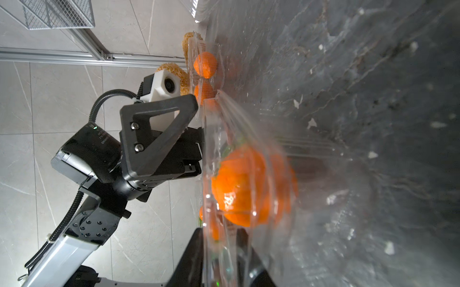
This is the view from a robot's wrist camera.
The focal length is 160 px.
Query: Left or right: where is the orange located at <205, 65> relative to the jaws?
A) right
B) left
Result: B
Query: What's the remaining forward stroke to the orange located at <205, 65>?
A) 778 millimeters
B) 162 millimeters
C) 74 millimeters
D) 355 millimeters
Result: D
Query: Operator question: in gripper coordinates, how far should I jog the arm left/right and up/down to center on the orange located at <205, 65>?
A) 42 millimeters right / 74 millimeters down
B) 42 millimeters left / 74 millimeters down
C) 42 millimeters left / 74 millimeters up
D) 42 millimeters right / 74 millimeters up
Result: C
